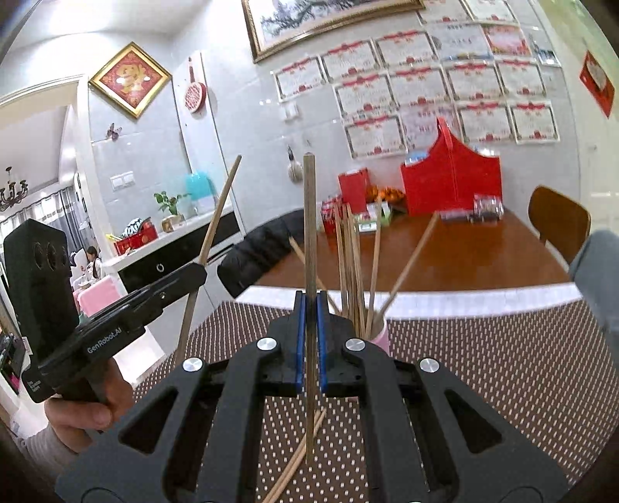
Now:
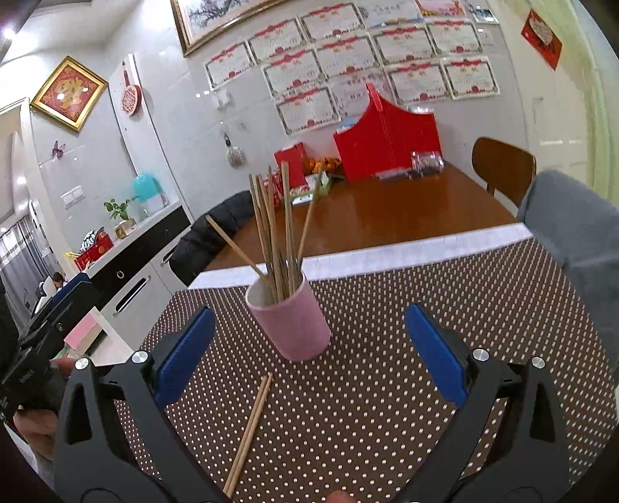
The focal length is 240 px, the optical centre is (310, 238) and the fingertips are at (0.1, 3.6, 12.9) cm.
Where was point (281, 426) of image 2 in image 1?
[328, 463]
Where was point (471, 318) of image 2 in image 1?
[523, 376]
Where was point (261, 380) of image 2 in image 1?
[314, 414]
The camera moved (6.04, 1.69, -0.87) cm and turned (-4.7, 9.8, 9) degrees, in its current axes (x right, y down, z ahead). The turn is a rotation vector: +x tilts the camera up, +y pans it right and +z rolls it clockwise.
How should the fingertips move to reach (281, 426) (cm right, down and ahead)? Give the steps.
Match in image 1: (328, 463)
Lens distortion: too large to triangulate
Depth ≈ 21.3 cm
Right of the camera ≈ -3.5 cm
Down from the camera ≈ 21.9 cm
From the fingertips = (right, down, depth) − fingertips = (-3.5, 21.9, 21.3) − (0.1, 3.6, 12.9) = (-3.6, 18.3, 8.4) cm
If I closed now, would that point be between the fingertips? no
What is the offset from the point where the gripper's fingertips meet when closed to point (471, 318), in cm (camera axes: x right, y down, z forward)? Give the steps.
Match in image 1: (523, 376)
Lens distortion: too large to triangulate
Depth ≈ 24.8 cm
Right of the camera ≈ 21.0 cm
Down from the camera ≈ 10.4 cm
From the fingertips = (right, down, depth) − fingertips = (21.0, 10.4, 24.8) − (0.1, 3.6, 12.9) = (20.9, 6.8, 11.9) cm
If I closed now, would that point be between the fingertips? no
